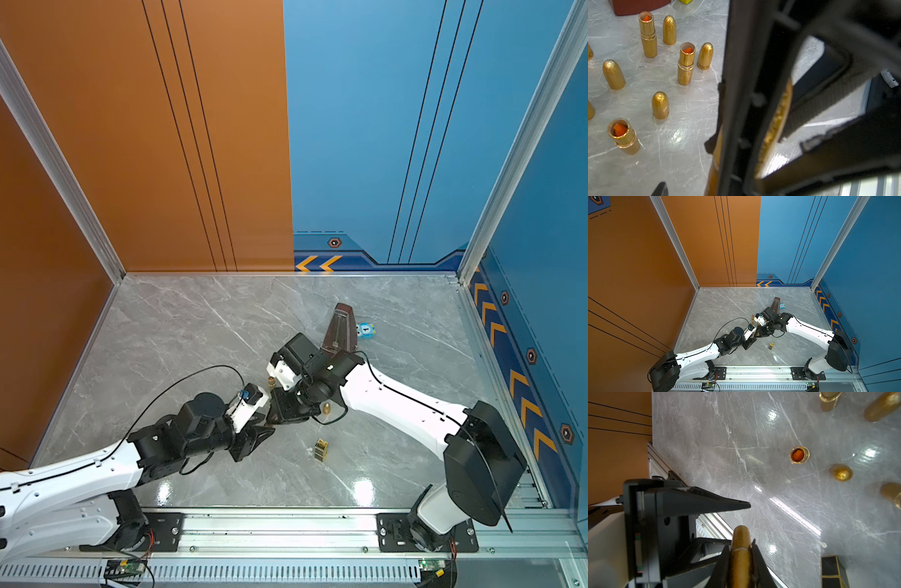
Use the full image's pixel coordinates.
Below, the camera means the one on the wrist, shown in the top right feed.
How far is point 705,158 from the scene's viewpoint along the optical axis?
200 millimetres

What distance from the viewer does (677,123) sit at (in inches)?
7.98

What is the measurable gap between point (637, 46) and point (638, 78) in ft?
0.161

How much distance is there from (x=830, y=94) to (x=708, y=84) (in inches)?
7.06

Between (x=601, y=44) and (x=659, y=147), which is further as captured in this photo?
(x=601, y=44)

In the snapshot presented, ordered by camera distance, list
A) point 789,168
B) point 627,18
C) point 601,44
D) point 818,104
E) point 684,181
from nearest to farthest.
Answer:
point 789,168
point 818,104
point 684,181
point 601,44
point 627,18

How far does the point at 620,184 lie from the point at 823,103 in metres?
0.186

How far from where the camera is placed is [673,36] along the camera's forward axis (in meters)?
0.235

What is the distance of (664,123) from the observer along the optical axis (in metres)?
0.197

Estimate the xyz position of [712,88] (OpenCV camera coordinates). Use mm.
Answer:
(-45, -12, 240)

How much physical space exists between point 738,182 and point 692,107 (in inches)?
6.79

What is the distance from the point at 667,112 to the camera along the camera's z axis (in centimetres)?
19.7

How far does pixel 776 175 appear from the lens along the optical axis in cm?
6.4

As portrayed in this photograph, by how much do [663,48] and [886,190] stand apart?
0.333 meters

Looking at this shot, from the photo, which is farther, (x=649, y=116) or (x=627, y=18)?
(x=627, y=18)

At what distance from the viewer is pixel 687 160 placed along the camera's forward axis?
0.627 ft

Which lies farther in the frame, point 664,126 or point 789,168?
point 664,126

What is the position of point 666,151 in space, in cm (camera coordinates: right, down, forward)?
(-8.5, 5.6, 18.7)

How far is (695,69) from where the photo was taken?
9.55 inches

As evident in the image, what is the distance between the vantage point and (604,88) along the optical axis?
0.186 meters

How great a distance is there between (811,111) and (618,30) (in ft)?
0.877

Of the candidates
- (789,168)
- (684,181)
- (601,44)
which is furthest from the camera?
(601,44)

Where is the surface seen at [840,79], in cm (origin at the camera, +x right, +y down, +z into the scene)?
(3.6, -0.7, 8.0)
